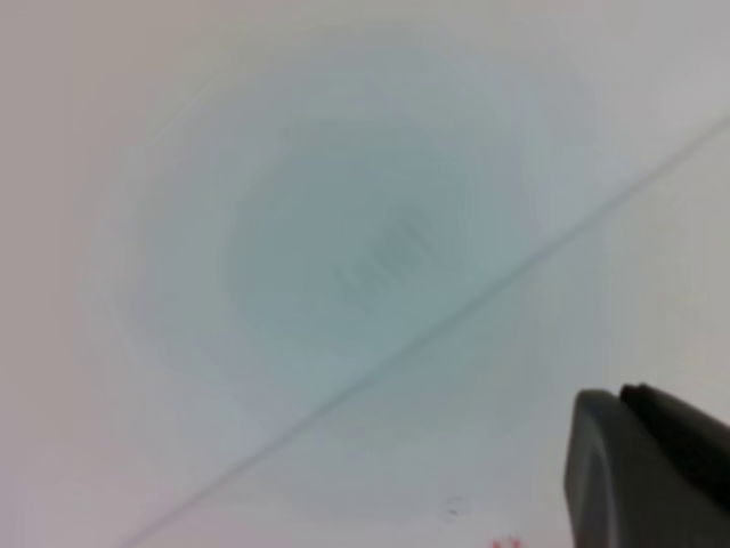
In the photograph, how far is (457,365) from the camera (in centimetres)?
64.8

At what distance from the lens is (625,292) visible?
54.9cm

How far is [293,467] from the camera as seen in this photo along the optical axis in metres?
0.670

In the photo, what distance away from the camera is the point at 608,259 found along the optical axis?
23.69 inches

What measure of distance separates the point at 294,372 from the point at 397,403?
106 millimetres

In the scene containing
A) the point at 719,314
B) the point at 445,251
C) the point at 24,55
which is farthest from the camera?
the point at 445,251

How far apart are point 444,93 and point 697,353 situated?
0.906 feet

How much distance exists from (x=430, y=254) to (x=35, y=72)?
35.3 centimetres

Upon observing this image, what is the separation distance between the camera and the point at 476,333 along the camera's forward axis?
65.2cm

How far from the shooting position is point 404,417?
2.126 feet

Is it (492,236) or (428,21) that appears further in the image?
(492,236)

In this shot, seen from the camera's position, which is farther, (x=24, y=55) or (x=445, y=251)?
(x=445, y=251)

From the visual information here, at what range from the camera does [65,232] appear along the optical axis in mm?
583

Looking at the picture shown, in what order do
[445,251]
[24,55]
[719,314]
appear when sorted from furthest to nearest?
1. [445,251]
2. [24,55]
3. [719,314]

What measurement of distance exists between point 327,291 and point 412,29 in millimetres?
231

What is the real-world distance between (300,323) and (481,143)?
0.225m

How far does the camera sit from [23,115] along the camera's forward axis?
0.549 meters

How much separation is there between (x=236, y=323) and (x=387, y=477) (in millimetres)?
190

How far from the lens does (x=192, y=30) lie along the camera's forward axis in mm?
535

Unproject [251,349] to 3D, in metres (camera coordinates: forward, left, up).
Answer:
(0.638, 0.093, -0.052)

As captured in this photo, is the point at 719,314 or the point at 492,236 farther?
the point at 492,236

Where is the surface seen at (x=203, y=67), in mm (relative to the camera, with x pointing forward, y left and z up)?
(543, 116, 175)

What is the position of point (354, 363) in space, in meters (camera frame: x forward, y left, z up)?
(0.656, -0.001, -0.066)
